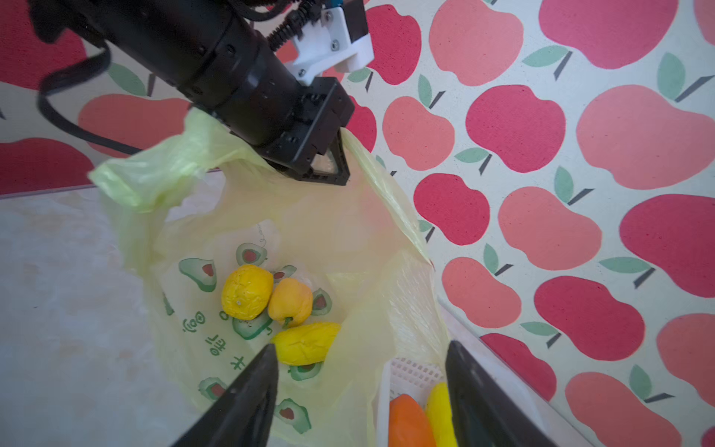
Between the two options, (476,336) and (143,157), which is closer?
(143,157)

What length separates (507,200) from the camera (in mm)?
544

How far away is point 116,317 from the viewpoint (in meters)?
0.307

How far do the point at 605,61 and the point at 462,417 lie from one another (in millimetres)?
604

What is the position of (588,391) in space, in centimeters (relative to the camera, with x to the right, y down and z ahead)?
(49.0, 36.2, 53.8)

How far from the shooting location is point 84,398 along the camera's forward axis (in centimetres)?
25.0

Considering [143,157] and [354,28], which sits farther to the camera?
[354,28]

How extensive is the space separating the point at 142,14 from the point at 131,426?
34.3 centimetres

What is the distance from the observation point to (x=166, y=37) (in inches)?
4.84

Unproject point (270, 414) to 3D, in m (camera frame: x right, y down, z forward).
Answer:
(-0.031, 0.065, 0.086)

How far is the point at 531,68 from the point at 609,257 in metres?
0.371

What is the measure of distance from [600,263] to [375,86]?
1.961 feet

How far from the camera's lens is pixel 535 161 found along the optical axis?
1.660ft

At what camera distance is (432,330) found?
22.4cm

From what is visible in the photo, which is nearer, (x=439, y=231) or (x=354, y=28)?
(x=354, y=28)

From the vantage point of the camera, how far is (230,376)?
314 mm

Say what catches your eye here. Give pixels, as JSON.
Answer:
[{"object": "bag", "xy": [348, 240]}]

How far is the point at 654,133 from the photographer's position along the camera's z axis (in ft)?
1.372
